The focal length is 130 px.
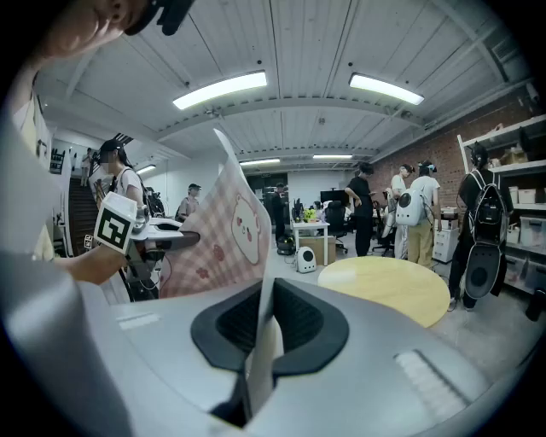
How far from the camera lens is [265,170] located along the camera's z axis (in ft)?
15.924

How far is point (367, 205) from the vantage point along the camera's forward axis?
193.4 cm

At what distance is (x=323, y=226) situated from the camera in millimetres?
2071

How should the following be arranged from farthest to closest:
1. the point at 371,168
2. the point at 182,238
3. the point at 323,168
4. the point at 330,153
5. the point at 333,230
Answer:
the point at 323,168 → the point at 330,153 → the point at 333,230 → the point at 371,168 → the point at 182,238

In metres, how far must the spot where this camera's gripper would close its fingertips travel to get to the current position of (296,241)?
2.106

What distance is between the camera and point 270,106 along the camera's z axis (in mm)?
1682

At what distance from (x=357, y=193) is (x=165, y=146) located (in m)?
4.085

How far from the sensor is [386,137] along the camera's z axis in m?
2.531

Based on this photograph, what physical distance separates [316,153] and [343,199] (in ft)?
7.463

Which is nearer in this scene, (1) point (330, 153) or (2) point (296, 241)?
(2) point (296, 241)

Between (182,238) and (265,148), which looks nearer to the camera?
(182,238)

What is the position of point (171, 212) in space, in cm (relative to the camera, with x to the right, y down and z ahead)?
(-319.2, -8.7, 320.5)

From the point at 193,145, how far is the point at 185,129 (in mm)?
1068

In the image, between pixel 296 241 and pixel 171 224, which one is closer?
pixel 171 224

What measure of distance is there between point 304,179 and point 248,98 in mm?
3726

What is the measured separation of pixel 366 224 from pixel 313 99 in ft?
7.585

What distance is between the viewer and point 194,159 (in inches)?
121.62

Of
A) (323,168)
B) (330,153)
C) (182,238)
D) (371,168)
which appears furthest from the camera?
(323,168)

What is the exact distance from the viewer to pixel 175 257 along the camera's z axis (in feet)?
0.656

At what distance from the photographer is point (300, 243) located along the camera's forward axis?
2.176 m

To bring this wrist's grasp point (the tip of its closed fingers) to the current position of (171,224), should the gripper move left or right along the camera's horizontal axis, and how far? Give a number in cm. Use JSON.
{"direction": "left", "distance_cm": 21.9}

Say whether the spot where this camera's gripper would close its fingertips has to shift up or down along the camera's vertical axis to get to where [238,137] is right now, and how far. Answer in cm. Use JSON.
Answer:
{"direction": "up", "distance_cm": 194.7}

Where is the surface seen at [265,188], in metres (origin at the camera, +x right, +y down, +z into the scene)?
(-0.463, -1.092, 5.117)

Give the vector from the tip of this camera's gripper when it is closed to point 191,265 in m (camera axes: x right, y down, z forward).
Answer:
(-0.164, 0.049, 0.112)

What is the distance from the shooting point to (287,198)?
504.7 centimetres

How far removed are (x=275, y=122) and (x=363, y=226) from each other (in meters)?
2.673

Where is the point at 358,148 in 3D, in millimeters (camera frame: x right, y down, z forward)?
(2586, -2124, 3387)
